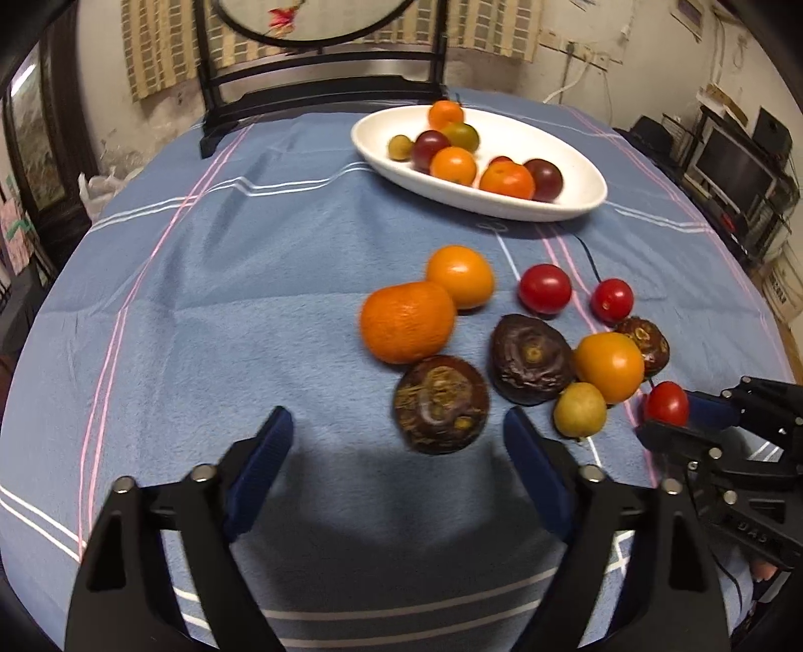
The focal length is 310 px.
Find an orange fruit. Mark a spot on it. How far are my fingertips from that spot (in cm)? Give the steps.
Where the fingertips would meet: at (396, 410), depth ≈ 13.1 cm
Orange fruit: at (405, 322), depth ≈ 12.4 cm
Forward = object depth - fingertip depth = 12.4 - 13.1 = -0.7 cm
Right of the fingertips ≈ 0.4 cm
Down from the fingertips ≈ -3.8 cm
Total distance = sqrt(forward^2 + right^2 + down^2) = sqrt((-0.7)^2 + 0.4^2 + (-3.8)^2) = 3.9 cm
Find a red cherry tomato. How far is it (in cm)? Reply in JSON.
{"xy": [545, 286], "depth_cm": 15.5}
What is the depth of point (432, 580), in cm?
9.2
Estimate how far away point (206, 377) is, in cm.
13.8
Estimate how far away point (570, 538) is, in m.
0.053
